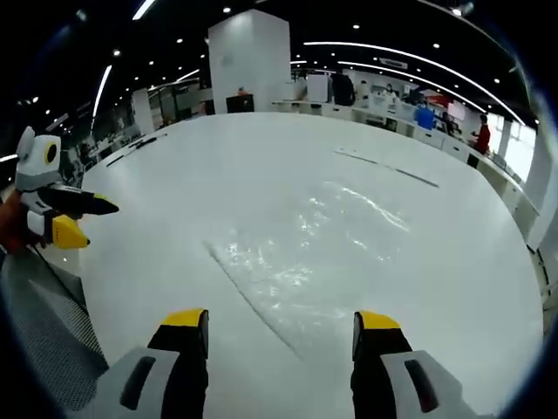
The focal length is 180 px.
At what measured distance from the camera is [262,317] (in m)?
0.142

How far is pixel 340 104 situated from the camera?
6.206 ft

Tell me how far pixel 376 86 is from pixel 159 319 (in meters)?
6.087

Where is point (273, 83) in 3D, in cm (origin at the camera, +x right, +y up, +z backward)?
(-10.0, 202.0, -210.1)

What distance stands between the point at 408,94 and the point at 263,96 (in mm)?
4149

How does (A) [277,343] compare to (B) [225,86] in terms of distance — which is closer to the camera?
(A) [277,343]

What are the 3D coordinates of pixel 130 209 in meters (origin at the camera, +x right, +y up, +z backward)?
(-0.298, 0.026, -0.276)

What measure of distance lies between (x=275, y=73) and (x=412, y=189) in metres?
2.812

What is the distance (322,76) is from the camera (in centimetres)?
170.7

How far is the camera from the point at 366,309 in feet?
0.459

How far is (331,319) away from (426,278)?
0.127m

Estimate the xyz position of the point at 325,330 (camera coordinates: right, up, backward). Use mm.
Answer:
(37, -89, -130)

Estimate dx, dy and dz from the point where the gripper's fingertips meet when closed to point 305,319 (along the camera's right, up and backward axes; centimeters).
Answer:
(1.0, -2.6, -1.1)

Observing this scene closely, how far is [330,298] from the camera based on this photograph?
15.3cm

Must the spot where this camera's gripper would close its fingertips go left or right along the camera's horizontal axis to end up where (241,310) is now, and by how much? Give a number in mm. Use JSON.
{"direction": "left", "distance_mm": 45}

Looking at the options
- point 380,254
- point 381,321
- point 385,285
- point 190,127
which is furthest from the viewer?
point 190,127

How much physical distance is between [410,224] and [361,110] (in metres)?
2.160

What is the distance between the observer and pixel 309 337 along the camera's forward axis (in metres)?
0.126

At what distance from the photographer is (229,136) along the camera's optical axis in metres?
0.607

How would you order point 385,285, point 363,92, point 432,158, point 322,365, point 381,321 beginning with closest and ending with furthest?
1. point 381,321
2. point 322,365
3. point 385,285
4. point 432,158
5. point 363,92

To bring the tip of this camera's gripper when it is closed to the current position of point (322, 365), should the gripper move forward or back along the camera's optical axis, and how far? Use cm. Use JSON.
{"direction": "back", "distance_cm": 2.0}

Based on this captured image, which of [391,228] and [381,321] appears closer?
[381,321]

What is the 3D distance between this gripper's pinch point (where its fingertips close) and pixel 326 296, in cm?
4.3

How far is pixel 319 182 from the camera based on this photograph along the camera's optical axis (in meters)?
0.312

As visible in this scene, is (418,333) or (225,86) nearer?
(418,333)

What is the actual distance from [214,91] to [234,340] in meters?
3.128

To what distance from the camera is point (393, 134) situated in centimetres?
71.0
